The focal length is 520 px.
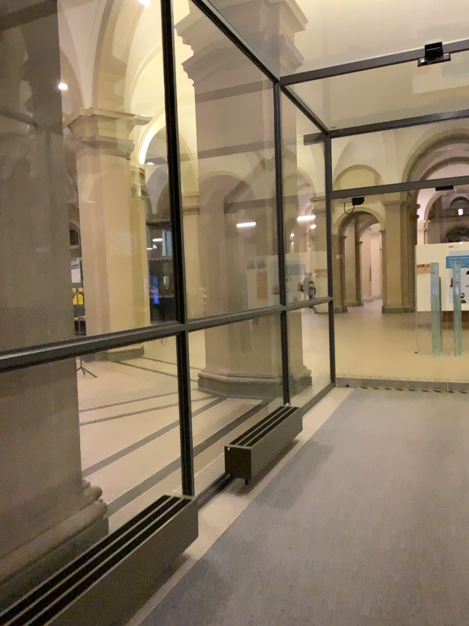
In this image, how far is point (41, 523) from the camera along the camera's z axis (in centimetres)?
253

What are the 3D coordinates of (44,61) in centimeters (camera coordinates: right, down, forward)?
(-95, -123, 262)

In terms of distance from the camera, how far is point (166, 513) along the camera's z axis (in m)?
2.53

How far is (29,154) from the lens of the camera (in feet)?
8.34

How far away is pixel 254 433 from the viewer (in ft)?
12.6

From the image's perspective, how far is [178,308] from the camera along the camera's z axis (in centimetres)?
314

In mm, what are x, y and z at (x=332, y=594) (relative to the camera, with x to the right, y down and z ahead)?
(434, 1264, 2289)

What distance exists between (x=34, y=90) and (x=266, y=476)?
2.82 m

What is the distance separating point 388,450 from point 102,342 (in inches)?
105

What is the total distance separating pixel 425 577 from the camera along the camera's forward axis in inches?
94.5

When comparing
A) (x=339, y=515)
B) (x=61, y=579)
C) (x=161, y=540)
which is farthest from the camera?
(x=339, y=515)

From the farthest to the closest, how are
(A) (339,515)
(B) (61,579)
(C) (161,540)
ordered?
(A) (339,515) → (C) (161,540) → (B) (61,579)

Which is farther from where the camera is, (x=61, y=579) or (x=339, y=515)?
(x=339, y=515)

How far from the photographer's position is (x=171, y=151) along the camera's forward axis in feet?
9.89

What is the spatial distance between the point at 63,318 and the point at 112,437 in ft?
7.16

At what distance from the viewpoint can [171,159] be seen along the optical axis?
3.01 metres

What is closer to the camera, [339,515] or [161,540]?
[161,540]

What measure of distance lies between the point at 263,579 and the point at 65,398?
4.31 feet

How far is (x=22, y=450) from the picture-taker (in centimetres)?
245

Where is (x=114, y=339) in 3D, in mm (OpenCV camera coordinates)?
(-570, 162, 2502)

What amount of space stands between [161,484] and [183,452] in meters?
0.78

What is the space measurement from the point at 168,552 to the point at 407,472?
6.36 feet
